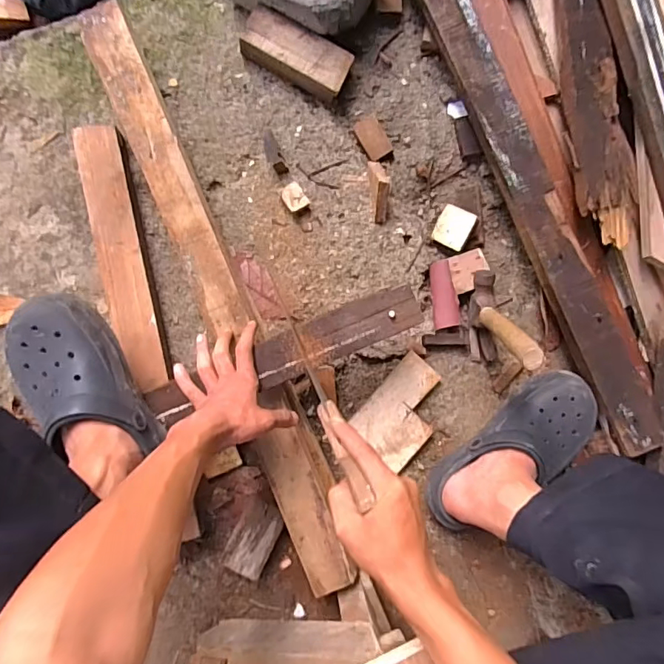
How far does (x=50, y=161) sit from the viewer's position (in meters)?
0.693

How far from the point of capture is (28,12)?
716 millimetres

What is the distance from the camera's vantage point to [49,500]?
39.8 centimetres

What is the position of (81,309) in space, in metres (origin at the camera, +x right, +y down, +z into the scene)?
(-0.282, -0.026, 0.547)

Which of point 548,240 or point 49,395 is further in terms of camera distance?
point 548,240

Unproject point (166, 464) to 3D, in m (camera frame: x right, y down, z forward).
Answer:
(-0.135, 0.108, 0.398)

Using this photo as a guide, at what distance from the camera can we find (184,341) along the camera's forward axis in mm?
699

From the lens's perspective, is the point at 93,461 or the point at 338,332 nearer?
the point at 93,461

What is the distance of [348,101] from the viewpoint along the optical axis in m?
0.743

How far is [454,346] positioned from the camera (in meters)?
0.727

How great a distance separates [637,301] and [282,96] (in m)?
0.602

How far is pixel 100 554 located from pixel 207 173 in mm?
555

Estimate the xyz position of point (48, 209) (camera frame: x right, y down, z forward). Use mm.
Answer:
(-403, -174, 689)

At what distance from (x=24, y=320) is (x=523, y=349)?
0.548m

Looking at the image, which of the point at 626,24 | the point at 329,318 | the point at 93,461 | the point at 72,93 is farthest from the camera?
the point at 72,93

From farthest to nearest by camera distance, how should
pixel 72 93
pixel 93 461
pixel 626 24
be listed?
pixel 72 93 → pixel 626 24 → pixel 93 461

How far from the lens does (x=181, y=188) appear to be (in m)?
0.624

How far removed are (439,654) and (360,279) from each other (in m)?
0.478

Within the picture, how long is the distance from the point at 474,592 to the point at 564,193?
1.942 feet

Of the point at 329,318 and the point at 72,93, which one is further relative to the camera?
the point at 72,93

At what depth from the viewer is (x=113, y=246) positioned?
659 mm

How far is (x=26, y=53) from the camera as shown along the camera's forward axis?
702 millimetres

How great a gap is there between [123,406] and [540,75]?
729 mm
